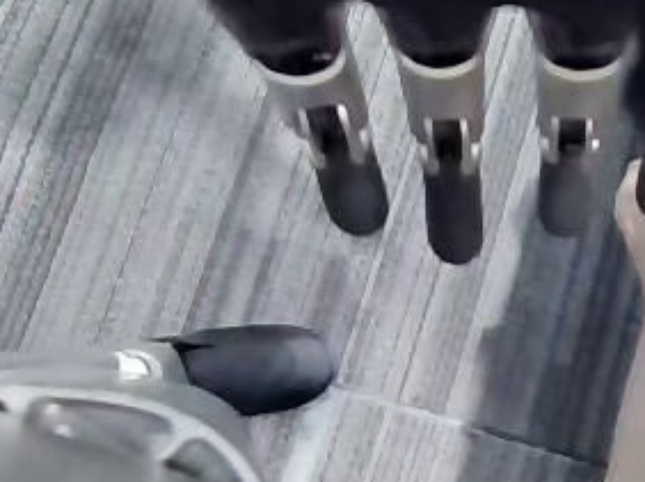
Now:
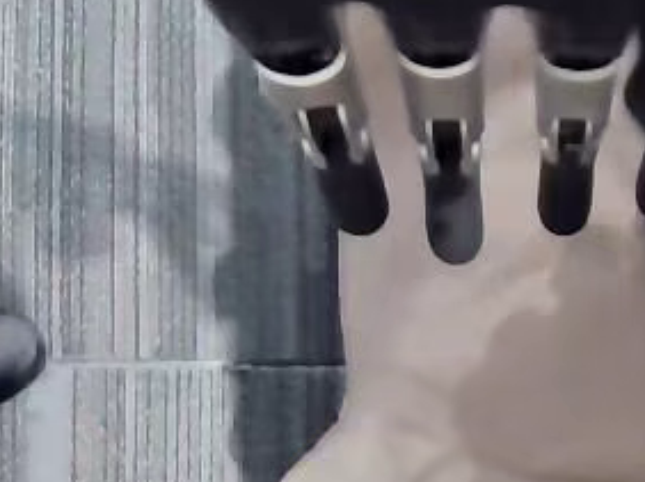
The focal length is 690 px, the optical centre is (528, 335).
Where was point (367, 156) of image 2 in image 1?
on the gripper
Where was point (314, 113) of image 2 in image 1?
on the gripper
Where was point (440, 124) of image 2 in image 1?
on the gripper
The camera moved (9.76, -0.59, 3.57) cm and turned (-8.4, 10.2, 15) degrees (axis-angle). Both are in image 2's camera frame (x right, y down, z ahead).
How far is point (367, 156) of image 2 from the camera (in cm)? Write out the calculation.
In image 1: it moves with the camera, so can't triangulate
Depth ≈ 14.1 cm
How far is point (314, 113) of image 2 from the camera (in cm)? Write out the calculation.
In image 1: it moves with the camera, so can't triangulate
Depth ≈ 12.1 cm
